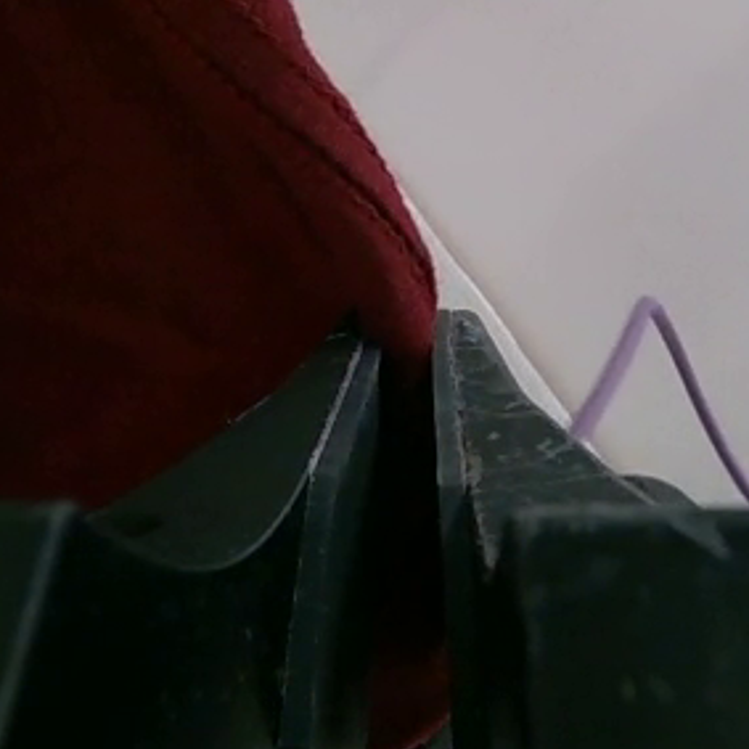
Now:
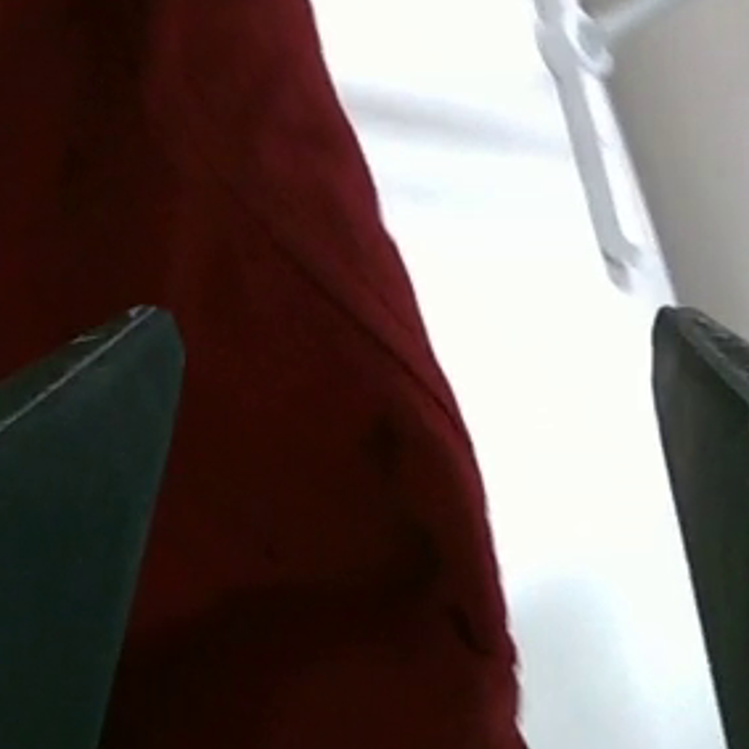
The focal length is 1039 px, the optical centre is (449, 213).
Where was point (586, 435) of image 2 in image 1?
hidden
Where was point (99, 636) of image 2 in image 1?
on the gripper
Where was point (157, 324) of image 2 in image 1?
on the gripper
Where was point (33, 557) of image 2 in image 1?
on the gripper
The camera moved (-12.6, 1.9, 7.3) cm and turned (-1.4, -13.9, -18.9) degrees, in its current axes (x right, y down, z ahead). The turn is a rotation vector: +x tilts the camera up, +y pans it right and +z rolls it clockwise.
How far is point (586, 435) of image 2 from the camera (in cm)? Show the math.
Match in image 1: hidden, so can't triangulate
Depth: about 64.0 cm
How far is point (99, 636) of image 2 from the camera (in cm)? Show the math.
Match in image 1: it moves with the camera, so can't triangulate
Depth: about 11.8 cm
